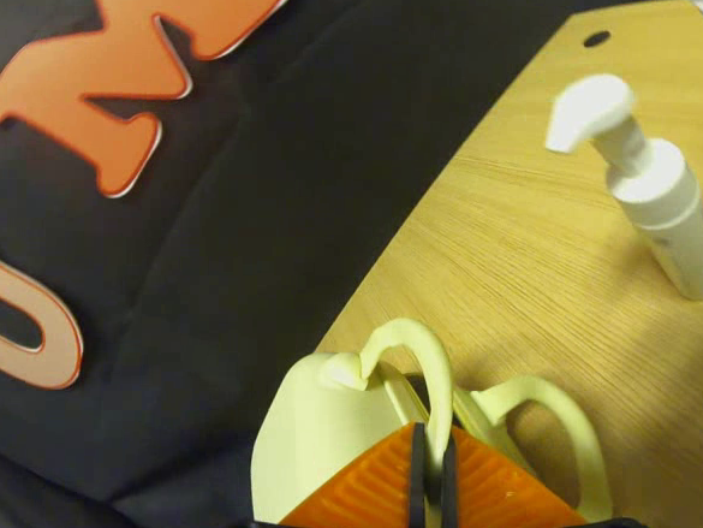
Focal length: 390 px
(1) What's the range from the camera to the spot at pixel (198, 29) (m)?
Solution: Depth: 0.380 m.
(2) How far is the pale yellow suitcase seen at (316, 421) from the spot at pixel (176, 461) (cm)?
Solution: Looks like 69.1 cm.
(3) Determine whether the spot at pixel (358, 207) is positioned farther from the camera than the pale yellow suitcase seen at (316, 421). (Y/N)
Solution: Y.
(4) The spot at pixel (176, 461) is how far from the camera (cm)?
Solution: Roughly 66.9 cm from the viewpoint.
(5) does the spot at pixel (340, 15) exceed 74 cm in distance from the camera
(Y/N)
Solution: N.
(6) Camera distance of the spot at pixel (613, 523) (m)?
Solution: Roughly 0.054 m from the viewpoint.
